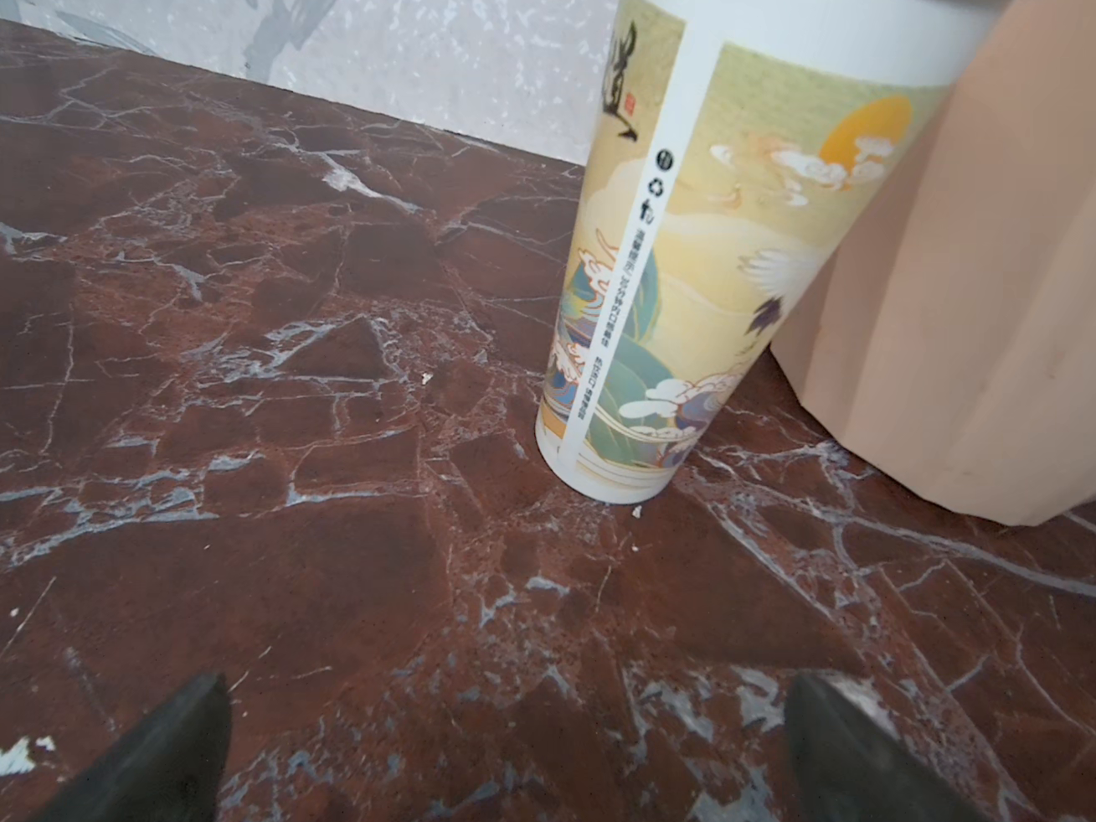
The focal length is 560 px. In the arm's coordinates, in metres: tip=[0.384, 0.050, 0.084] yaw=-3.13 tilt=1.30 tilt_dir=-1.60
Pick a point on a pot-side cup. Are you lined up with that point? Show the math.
Pot-side cup: pixel (719, 218)
Going straight down, the gripper lands at: (461, 819)
Gap right in the picture ≈ 0.044 m
Gap up in the picture ≈ 0.087 m
Picture right, in the arm's axes = (cos(yaw), sin(yaw)) = (cos(-3.13), sin(-3.13)) = (-1.000, -0.012)
Picture up, in the arm's axes = (-sin(yaw), cos(yaw)) = (0.012, -1.000)
Move = gap right × picture right + gap up × picture up = 0.044 × (-1.000, -0.012) + 0.087 × (0.012, -1.000) = (-0.043, -0.088) m
Target = tip + move = (0.384, 0.050) + (-0.043, -0.088) = (0.341, -0.038) m
Distance to move = √((-0.043)² + (-0.088)²) = 0.098 m
Lined up (within 0.02 m)? 0.098 ≥ 0.02, so no
